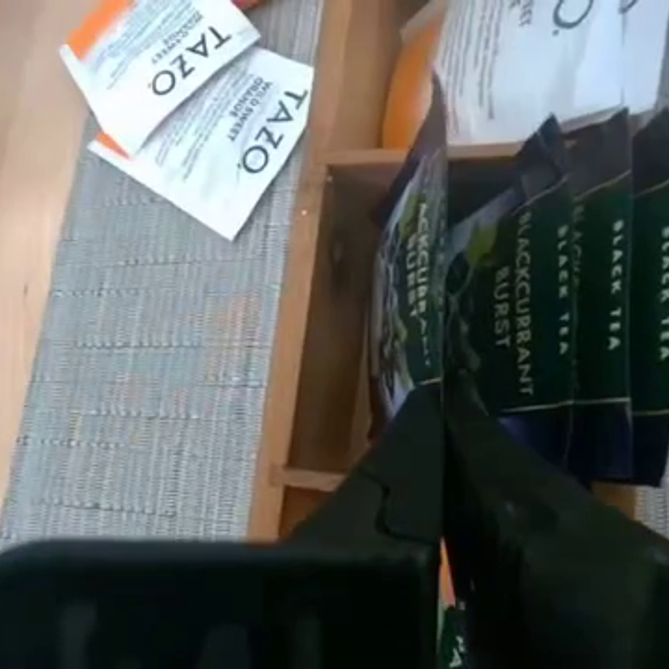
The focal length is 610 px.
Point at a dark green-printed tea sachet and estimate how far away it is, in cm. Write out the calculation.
Position in the image: (655, 288)
Opposite edges: (653, 485), (658, 114)
Size in the image = √((658 − 653)² + (485 − 114)²) = 371 px
Real size ≈ 6.3 cm
Distance from the camera = focal length × real size ÷ size in the image = 610 × 6.3 ÷ 371 = 10.4 cm
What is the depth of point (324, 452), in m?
0.143
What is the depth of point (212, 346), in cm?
20.2
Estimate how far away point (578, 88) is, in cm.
11.9
